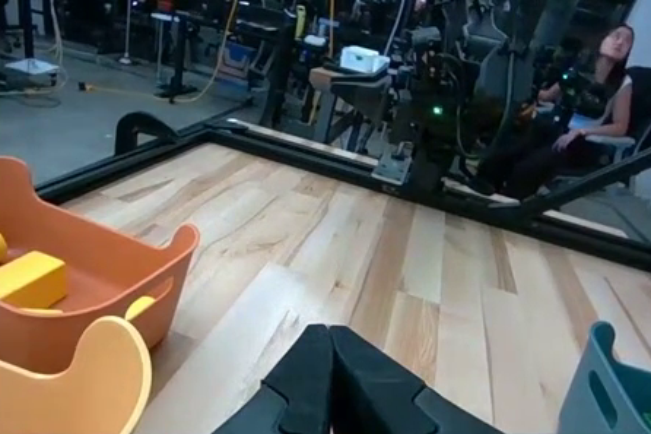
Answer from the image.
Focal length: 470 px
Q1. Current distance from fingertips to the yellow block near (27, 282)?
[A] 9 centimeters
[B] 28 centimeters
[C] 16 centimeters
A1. B

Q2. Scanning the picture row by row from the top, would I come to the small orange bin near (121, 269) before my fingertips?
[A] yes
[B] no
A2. A

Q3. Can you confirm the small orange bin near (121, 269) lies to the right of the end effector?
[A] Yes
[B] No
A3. B

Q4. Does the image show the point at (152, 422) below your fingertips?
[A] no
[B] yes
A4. B

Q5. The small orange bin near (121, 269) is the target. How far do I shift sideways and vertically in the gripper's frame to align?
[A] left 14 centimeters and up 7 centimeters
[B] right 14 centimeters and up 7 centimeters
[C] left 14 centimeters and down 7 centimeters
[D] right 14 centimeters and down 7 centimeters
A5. C

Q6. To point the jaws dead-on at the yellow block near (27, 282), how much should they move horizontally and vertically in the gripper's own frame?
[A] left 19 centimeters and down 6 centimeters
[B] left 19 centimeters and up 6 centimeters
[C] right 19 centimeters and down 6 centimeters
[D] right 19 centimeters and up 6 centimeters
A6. A

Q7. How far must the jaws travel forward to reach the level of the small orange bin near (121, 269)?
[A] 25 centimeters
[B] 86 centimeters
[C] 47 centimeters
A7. A

